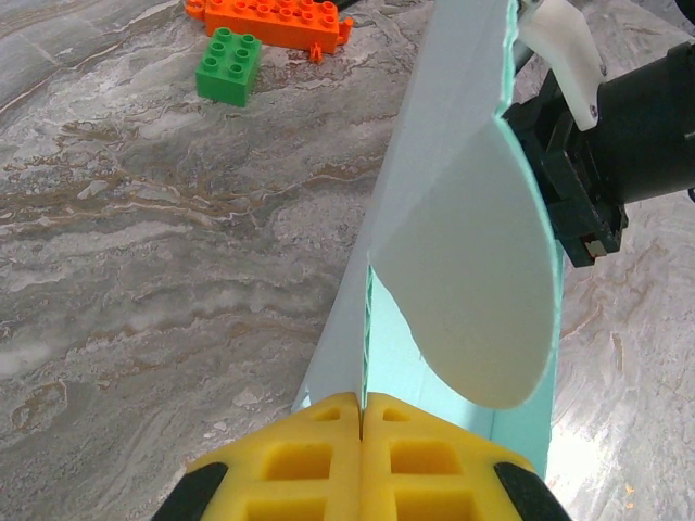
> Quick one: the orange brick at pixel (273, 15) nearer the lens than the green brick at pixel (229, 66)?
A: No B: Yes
A
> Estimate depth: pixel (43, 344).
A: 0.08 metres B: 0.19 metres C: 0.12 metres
B
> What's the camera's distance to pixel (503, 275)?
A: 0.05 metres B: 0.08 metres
B
